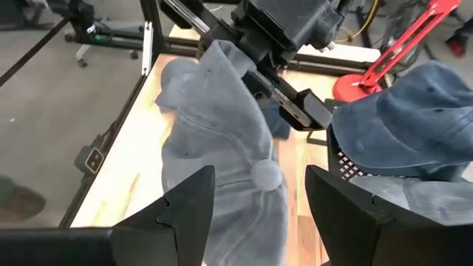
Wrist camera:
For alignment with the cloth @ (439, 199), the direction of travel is right.
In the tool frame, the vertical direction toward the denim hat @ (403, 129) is down.
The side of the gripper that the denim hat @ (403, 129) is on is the right.
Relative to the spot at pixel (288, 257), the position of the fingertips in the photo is higher.
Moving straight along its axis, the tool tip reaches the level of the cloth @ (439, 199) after 17.6 centimeters.
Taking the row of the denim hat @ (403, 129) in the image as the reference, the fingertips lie below it.
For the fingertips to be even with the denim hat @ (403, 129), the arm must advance 25.3 centimeters.
